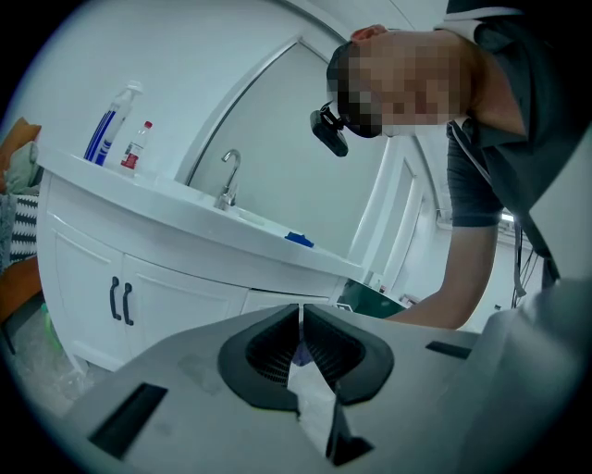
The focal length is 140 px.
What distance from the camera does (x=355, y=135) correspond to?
46.71 inches

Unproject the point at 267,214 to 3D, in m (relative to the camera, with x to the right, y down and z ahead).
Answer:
(-0.214, -0.161, 0.987)

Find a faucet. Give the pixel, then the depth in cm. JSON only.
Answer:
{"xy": [225, 198], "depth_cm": 58.9}

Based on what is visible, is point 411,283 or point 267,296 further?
point 411,283

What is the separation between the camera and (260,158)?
0.866m

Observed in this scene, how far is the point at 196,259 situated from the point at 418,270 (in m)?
3.300

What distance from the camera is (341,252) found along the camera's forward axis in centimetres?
144.4

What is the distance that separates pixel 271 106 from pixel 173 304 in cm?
123.2

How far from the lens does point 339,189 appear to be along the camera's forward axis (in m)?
1.235

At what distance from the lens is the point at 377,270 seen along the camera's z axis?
187.0cm

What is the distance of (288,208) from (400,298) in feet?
8.783

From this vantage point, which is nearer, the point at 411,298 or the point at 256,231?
the point at 256,231

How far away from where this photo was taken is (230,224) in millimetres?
242

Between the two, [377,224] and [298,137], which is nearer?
[298,137]

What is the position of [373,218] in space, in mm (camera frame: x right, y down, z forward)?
(811, -190, 1389)

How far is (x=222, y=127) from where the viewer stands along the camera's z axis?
27.57 inches

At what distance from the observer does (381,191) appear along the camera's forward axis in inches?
54.91

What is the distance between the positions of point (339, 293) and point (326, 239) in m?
0.823
